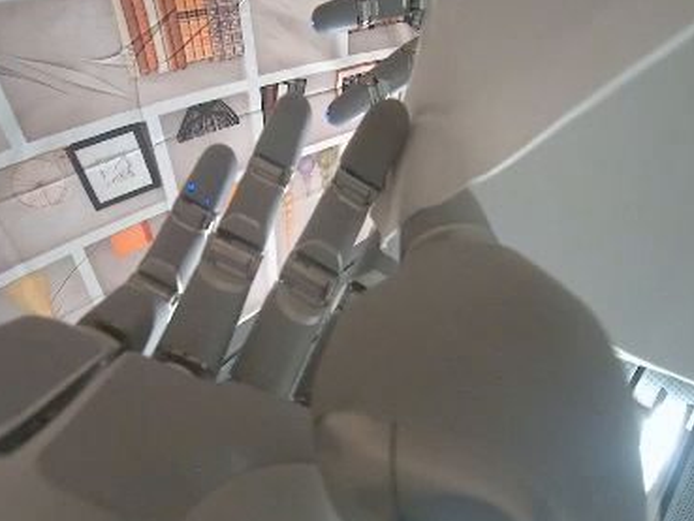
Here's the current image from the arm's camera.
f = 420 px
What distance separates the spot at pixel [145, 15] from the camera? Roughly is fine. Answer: Roughly 54 centimetres
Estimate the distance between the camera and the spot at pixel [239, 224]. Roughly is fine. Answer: Roughly 12 centimetres
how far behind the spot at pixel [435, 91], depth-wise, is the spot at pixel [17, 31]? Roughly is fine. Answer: Roughly 33 centimetres
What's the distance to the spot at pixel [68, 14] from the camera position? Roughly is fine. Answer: Roughly 48 centimetres
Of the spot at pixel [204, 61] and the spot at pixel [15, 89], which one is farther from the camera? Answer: The spot at pixel [204, 61]
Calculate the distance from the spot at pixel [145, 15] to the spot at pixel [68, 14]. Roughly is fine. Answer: Roughly 9 centimetres
